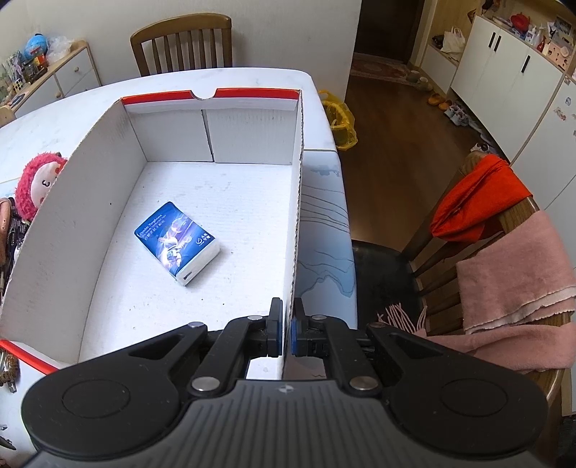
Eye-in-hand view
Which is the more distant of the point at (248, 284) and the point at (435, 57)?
The point at (435, 57)
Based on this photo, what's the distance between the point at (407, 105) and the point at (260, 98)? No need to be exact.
200 cm
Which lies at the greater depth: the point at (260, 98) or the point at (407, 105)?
The point at (407, 105)
